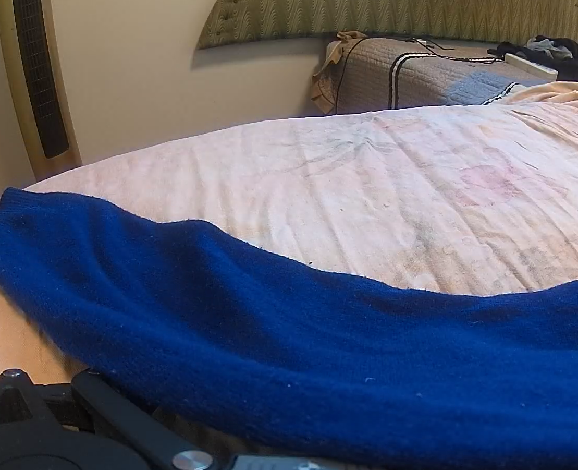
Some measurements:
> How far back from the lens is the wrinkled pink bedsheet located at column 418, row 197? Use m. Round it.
about 0.23 meters
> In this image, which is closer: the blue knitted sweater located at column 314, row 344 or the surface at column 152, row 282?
the blue knitted sweater located at column 314, row 344
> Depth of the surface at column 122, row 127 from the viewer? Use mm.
about 1053 millimeters
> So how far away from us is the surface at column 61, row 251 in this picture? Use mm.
about 175 millimeters
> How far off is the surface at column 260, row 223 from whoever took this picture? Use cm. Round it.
about 21 centimeters
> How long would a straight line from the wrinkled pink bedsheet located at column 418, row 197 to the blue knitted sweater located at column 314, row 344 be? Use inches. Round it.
about 5 inches
